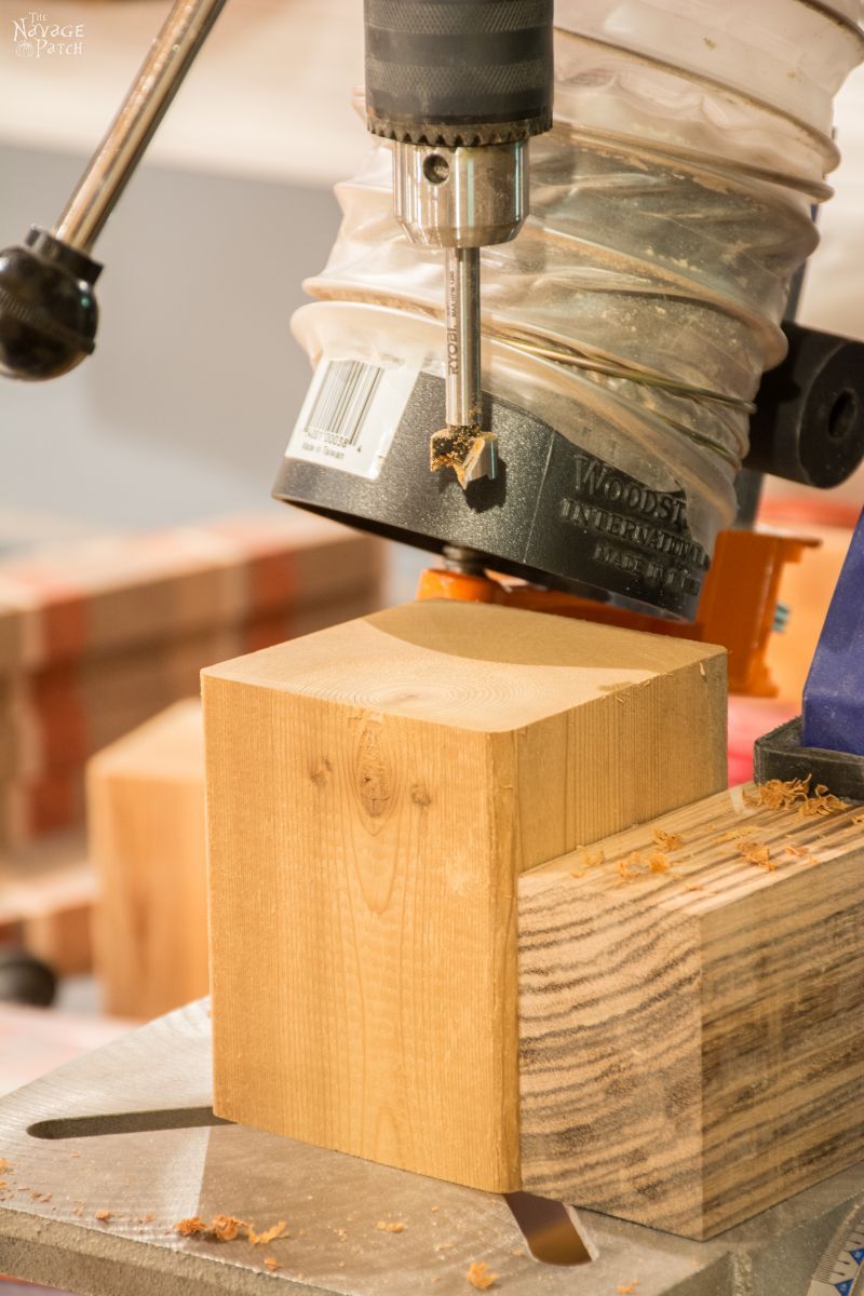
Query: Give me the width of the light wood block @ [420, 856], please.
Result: roughly 8.2 cm
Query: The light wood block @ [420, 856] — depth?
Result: 63.8 cm, roughly.
